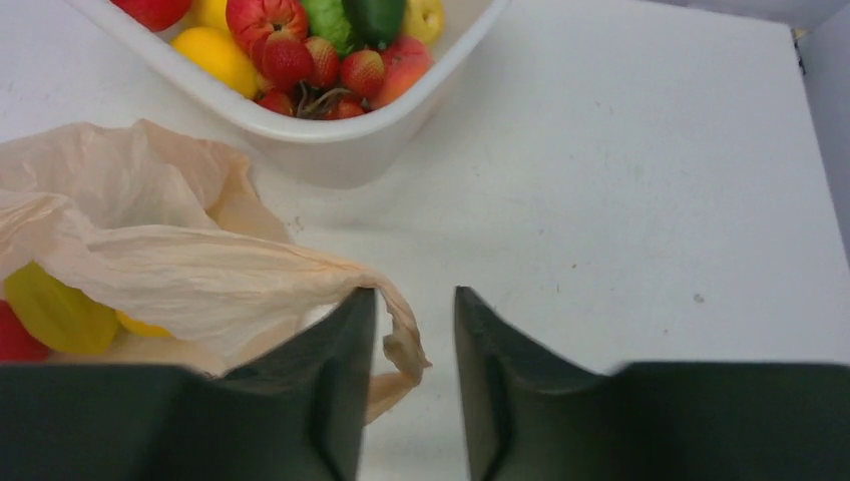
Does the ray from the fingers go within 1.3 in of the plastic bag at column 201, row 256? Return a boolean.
false
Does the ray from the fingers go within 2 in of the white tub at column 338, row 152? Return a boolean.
false
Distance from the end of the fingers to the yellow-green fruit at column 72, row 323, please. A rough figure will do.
The yellow-green fruit at column 72, row 323 is 12 in away.
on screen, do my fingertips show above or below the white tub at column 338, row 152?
In the photo, the fingertips are below the white tub at column 338, row 152.
